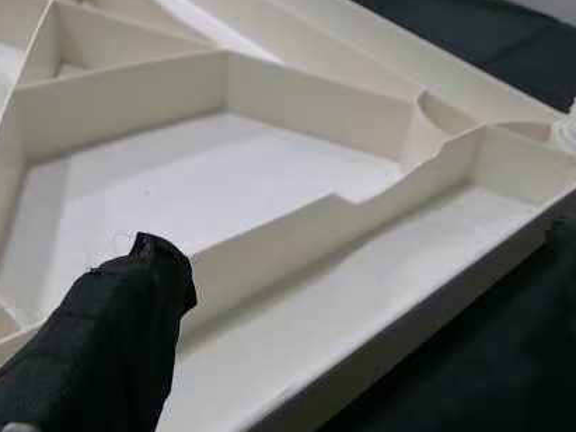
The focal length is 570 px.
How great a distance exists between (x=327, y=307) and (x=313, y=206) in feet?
0.12

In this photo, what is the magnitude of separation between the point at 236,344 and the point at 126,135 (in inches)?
4.89

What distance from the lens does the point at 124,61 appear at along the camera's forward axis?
0.30 m

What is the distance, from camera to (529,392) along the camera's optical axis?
181 mm

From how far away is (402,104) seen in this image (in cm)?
27.7

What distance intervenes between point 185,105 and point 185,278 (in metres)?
0.19

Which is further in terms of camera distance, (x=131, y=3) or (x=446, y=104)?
(x=131, y=3)

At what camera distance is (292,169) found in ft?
0.88

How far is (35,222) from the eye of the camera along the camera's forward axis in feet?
0.71

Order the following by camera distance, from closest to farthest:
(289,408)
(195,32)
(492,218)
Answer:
(289,408)
(492,218)
(195,32)

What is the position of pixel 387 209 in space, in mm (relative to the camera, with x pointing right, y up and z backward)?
(41, 2, -231)

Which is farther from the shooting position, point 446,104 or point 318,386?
point 446,104

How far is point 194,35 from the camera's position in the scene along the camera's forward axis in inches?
12.67

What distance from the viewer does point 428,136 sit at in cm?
27.1

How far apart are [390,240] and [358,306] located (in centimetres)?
3.7

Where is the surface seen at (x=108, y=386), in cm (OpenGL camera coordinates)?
(-2.2, -2.1, -7.2)

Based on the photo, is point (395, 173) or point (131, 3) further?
point (131, 3)

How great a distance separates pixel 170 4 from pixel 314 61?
0.13 metres

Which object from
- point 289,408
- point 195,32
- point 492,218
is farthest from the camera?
point 195,32

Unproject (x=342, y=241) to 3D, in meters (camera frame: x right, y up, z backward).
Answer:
(0.021, -0.010, -0.218)

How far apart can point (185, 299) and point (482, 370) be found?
0.12 metres

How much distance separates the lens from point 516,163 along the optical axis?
26.3 cm

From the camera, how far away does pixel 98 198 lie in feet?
0.76
